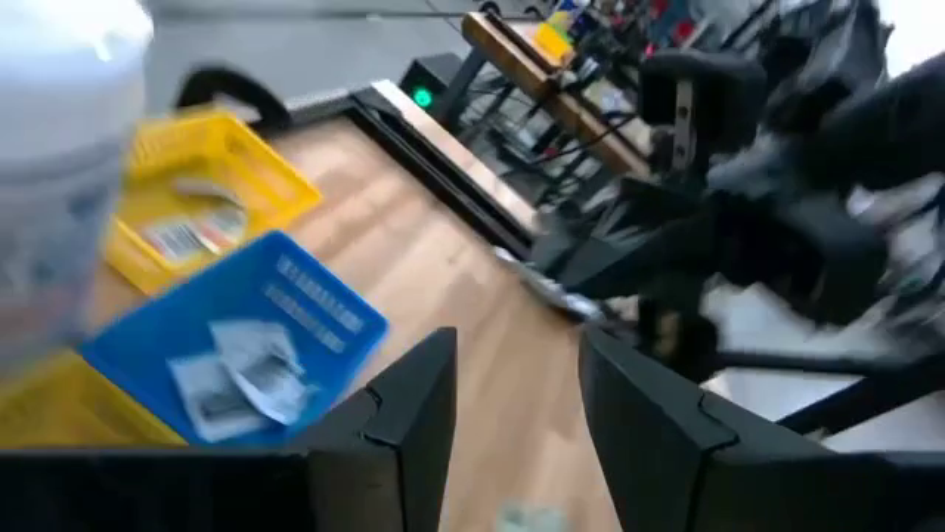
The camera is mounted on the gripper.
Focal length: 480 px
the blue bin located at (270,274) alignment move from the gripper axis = 0.17 m left / 0.07 m down
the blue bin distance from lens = 0.36 m
